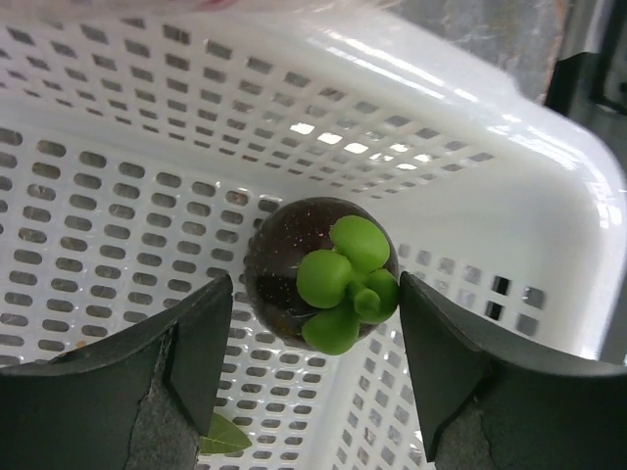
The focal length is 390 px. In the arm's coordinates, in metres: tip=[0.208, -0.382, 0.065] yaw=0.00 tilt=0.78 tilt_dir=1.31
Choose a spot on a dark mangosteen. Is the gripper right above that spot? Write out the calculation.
Dark mangosteen: at (282, 250)
Going straight down, the gripper lands at: (314, 284)
Gap right in the picture: about -0.012 m
Gap up in the picture: about 0.014 m
Picture right, in the arm's axes = (cos(yaw), sin(yaw)) = (cos(0.00), sin(0.00)) = (1.000, 0.000)
Picture up, in the arm's axes = (-sin(yaw), cos(yaw)) = (0.000, 1.000)
Move = gap right * picture right + gap up * picture up = -0.012 * (1.000, 0.000) + 0.014 * (0.000, 1.000) = (-0.012, 0.014) m
Goal = tip + move = (0.208, -0.382) + (-0.012, 0.014) = (0.196, -0.368) m
Length of the move = sqrt((-0.012)^2 + 0.014^2) = 0.018 m
Lined up (within 0.02 m)? 0.018 < 0.02, so yes
